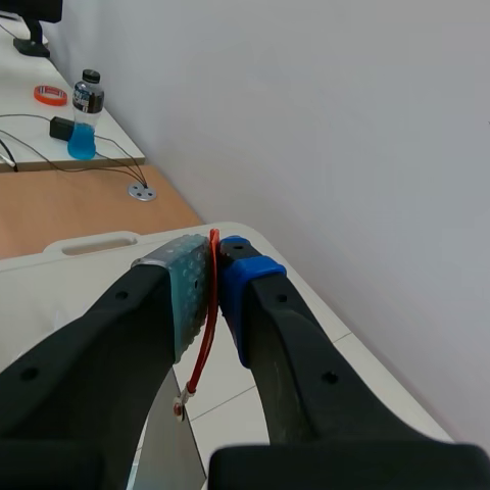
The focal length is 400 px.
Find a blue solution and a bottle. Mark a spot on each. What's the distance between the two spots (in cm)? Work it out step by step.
Blue solution: pixel (81, 147), depth ≈ 102.2 cm
Bottle: pixel (88, 92), depth ≈ 92.6 cm
Difference in the image plane ≈ 12.1 cm
Depth difference = 102.2 − 92.6 = 9.6 cm
Total distance = √(difference in the image plane² + depth difference²) = √(12.1² + 9.6²) = 15.4 cm
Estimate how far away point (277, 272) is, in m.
0.103
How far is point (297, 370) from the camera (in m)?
0.068
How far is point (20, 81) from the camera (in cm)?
120.8
